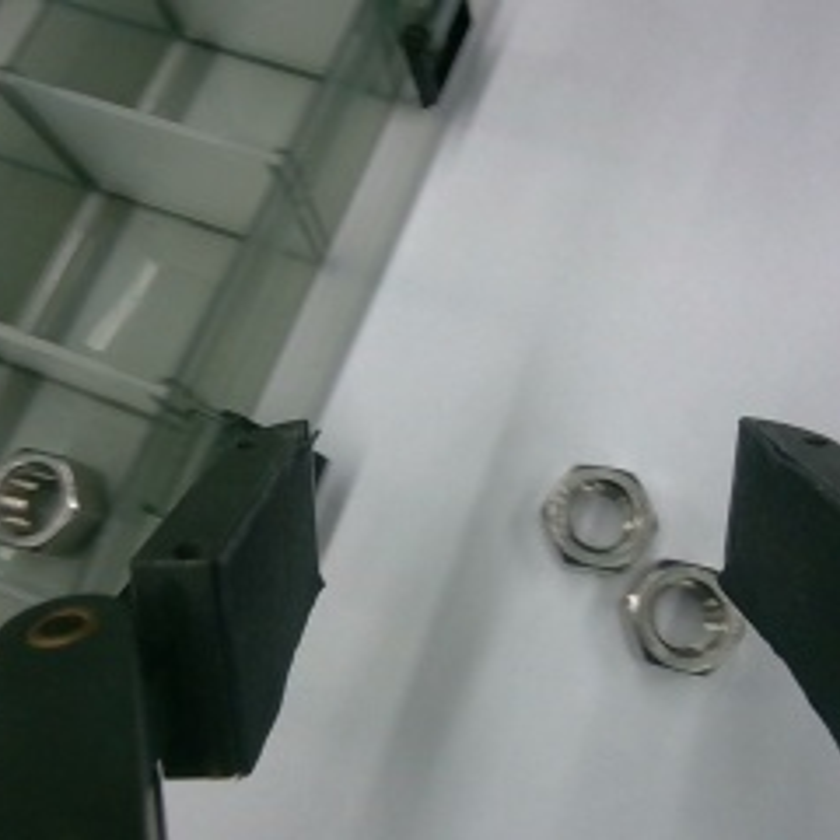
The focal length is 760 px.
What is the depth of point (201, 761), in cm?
7.1
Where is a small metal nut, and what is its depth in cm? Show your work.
Position in the image: (607, 481)
Endpoints: (544, 518), (656, 518)
Size in pixels = 656 − 544 = 112 px
Real size ≈ 2.3 cm
Distance from the camera = focal length × real size / size in pixels = 760 × 2.3 / 112 = 15.6 cm
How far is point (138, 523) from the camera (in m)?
0.126
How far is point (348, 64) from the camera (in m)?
0.149
